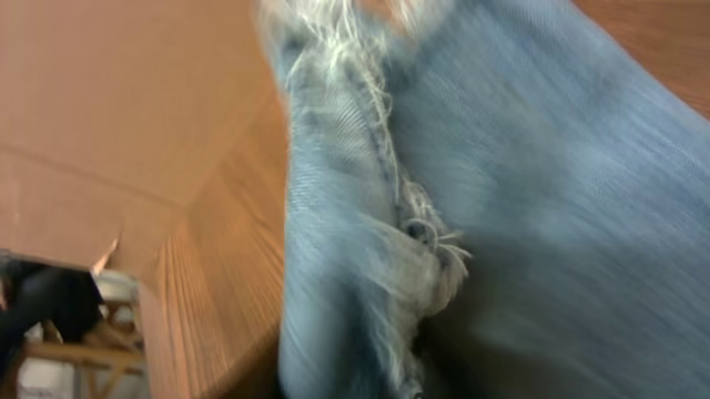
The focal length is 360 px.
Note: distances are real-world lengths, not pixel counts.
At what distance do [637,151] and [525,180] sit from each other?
62mm

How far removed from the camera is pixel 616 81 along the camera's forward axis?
0.237 metres

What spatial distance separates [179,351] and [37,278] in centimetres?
158.1

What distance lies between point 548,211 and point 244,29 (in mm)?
463

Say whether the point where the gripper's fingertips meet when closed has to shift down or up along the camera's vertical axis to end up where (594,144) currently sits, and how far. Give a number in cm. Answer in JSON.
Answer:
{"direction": "up", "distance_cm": 6.8}

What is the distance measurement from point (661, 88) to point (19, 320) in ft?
6.960

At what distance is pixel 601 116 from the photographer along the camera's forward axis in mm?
226

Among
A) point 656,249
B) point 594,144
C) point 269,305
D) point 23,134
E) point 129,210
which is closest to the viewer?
point 656,249

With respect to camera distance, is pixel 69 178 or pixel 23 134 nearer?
pixel 23 134

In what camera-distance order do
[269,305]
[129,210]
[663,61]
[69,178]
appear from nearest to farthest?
[663,61]
[269,305]
[69,178]
[129,210]

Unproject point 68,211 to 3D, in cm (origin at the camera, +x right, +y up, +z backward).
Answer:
(-44.4, -2.0, -55.8)

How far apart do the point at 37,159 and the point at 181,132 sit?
19.3cm

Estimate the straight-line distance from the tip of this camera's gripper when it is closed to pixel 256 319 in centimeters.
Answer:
33.3

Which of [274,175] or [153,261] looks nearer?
[274,175]

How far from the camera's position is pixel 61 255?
1.955ft

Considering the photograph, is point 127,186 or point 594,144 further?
point 127,186

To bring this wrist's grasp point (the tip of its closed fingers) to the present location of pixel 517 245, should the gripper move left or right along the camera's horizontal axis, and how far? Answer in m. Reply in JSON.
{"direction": "right", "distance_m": 0.104}

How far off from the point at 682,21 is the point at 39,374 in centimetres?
367.8

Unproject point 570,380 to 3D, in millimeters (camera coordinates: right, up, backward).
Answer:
(120, -100, -195)

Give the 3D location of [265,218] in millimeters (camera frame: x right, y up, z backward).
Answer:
(-109, -27, -458)

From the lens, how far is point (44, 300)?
5.165 ft

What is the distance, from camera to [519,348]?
0.689ft

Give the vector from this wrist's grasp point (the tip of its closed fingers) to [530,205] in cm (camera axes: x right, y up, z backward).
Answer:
(11.3, 3.0, -13.1)

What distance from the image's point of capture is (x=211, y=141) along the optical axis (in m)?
0.576

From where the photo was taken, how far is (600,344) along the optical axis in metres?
0.191

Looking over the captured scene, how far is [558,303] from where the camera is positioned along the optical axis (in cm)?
20.5

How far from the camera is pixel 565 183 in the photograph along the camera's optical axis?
0.722 ft
